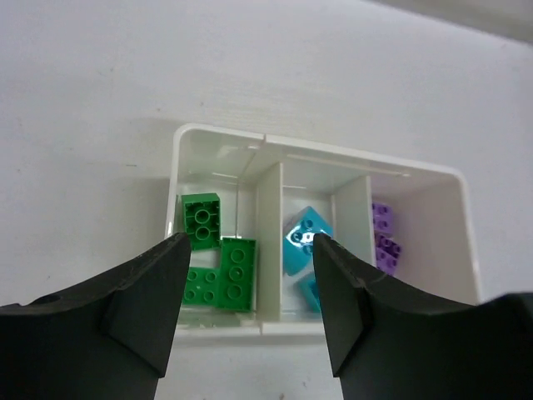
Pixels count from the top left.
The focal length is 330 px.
From the camera's view, which side of the green brick @ (201, 208), right or left, is nearer to the gripper?
right
If I crop a thin strip at a time from the left side, which of the purple brick @ (381, 212) or the green brick @ (201, 208) stays in the picture longer?
the purple brick
